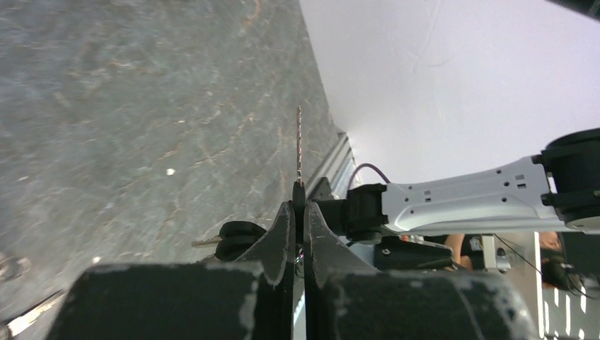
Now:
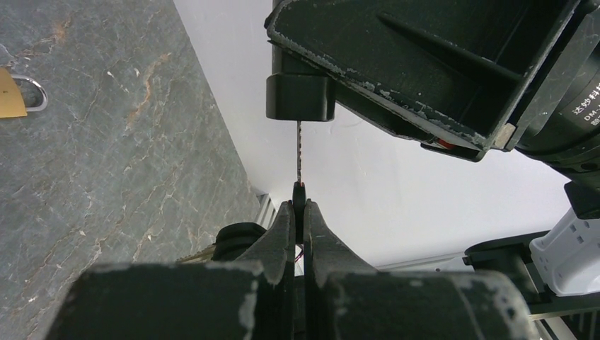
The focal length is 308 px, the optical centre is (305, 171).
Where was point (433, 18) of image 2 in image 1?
out of view
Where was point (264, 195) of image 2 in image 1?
[342, 134]
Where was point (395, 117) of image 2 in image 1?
moved
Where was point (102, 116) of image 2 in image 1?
[227, 16]
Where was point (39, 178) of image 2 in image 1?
[189, 44]
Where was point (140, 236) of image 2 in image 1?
[245, 114]
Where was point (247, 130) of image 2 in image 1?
[334, 67]
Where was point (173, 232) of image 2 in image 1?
[268, 124]
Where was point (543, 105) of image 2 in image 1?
out of view
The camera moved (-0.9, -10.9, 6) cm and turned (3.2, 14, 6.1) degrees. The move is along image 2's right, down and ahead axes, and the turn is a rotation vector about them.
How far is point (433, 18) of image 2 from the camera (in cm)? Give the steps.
Same point in image 1: out of view, so can't triangulate
Depth: about 10.2 cm
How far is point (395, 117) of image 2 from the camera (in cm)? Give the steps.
Same point in image 1: it moved, so can't triangulate
Depth: about 16.7 cm
